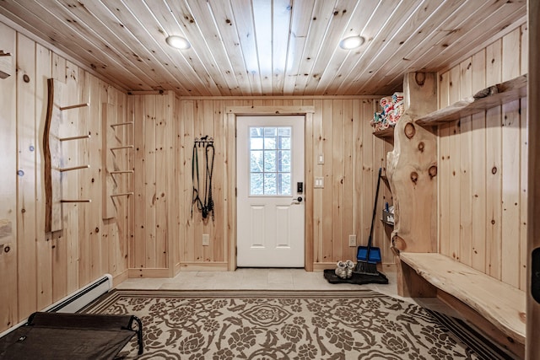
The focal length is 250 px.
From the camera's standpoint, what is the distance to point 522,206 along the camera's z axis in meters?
1.59

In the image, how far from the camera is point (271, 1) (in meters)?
1.44

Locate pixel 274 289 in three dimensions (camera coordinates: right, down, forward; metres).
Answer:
(0.05, 1.14, 2.63)

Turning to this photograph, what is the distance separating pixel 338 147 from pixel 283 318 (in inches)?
78.6

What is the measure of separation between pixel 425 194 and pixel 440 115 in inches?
29.7

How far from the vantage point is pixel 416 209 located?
239cm

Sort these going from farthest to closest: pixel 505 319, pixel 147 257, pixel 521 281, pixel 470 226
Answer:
pixel 147 257
pixel 470 226
pixel 521 281
pixel 505 319

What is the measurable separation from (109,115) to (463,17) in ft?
10.1

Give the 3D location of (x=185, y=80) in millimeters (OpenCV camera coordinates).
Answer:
(-887, -1042, 2645)

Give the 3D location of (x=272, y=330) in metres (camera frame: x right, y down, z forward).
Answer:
(0.02, 1.15, 1.93)

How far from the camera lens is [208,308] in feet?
7.42

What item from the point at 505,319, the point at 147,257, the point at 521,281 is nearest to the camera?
the point at 505,319

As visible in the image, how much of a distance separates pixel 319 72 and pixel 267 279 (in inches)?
90.0

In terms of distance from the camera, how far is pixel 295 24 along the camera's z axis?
166 cm

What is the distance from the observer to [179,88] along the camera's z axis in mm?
2896

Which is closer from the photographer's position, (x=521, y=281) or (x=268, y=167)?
(x=521, y=281)

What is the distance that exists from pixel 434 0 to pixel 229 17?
120cm

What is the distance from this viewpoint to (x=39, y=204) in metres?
1.87

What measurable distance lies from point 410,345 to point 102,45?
10.4 ft

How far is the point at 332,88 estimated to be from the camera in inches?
113

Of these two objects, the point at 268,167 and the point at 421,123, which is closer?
the point at 421,123

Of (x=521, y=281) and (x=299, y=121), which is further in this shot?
(x=299, y=121)

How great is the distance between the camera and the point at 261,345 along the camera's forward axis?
1775 mm
